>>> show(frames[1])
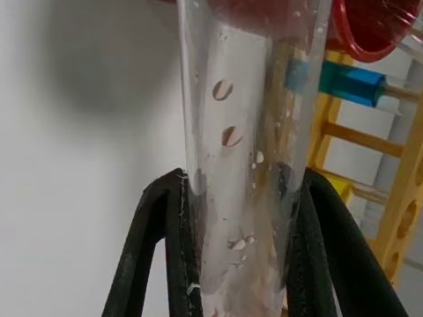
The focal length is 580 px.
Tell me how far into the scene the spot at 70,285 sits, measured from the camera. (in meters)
0.238 meters

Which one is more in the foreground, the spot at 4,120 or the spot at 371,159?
The spot at 4,120

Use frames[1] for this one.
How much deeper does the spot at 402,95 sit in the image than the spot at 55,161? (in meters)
0.116 meters

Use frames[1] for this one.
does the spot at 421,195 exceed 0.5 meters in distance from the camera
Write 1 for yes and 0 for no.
0

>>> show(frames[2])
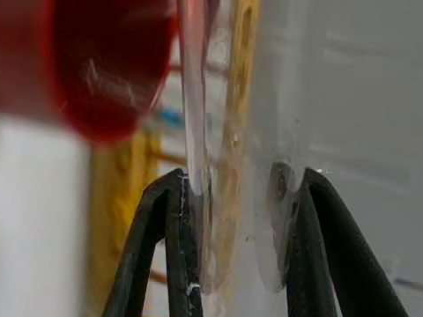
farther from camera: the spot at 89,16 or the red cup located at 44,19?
The spot at 89,16

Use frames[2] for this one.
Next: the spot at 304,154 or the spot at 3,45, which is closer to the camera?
The spot at 3,45

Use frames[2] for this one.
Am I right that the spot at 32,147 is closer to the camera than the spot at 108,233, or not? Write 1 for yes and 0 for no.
1

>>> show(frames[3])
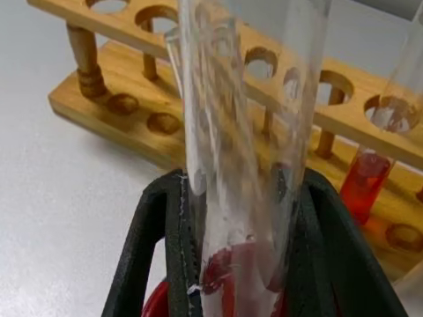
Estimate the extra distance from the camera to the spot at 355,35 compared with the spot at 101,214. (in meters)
0.120 meters

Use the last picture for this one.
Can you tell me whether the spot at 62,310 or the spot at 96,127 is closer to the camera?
The spot at 62,310

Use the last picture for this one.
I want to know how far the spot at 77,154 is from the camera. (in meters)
0.336 meters

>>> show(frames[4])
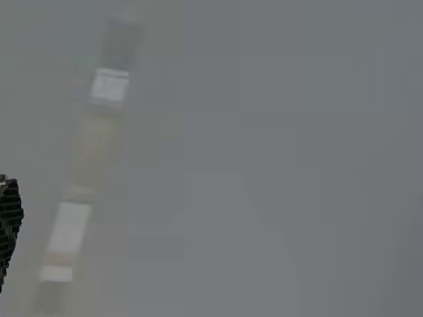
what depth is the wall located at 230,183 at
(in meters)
0.536 meters

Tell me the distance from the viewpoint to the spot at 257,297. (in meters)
0.581 meters

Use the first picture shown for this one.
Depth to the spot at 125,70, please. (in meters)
0.227 meters

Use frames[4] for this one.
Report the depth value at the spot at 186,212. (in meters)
0.543 meters

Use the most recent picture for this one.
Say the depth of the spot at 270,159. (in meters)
0.530 meters

